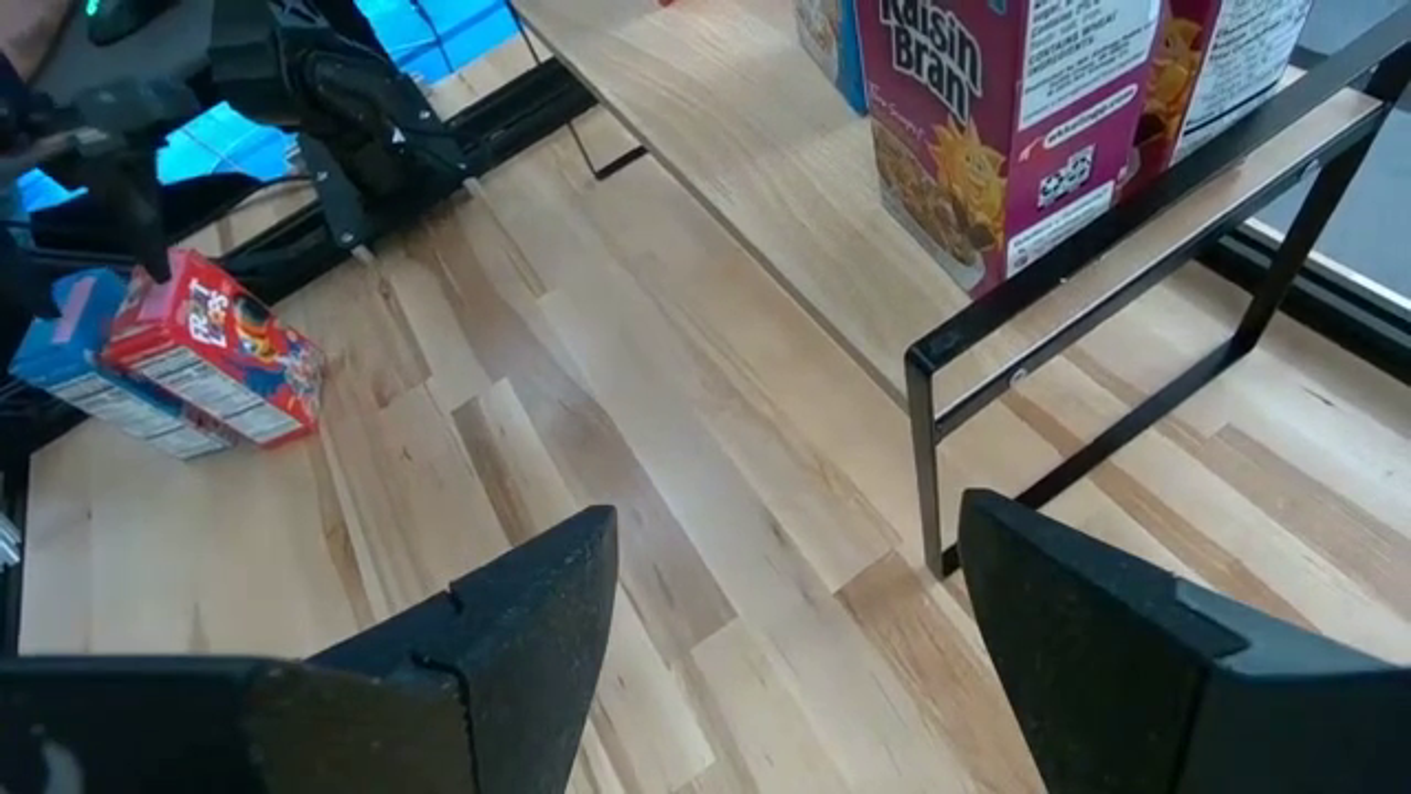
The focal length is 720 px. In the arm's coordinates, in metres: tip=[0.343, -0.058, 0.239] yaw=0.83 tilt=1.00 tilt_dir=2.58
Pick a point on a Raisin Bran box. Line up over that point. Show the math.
Raisin Bran box: pixel (1006, 78)
Where the gripper would land: (904, 764)
Offset right in the image ≈ 0.055 m
Offset up in the image ≈ 0.103 m
Image right, in the arm's axes = (cos(yaw), sin(yaw)) = (cos(0.83), sin(0.83)) = (0.675, 0.738)
Image up, in the arm's axes = (-sin(yaw), cos(yaw)) = (-0.738, 0.675)
Move = offset right * image right + offset up * image up = 0.055 * (0.675, 0.738) + 0.103 * (-0.738, 0.675) = (-0.039, 0.110) m
Goal = tip + move = (0.343, -0.058) + (-0.039, 0.110) = (0.304, 0.052) m
Length of the move = sqrt((-0.039)^2 + 0.110^2) = 0.117 m
Lined up before the move (within 0.02 m)? 0.117 >= 0.02, so no
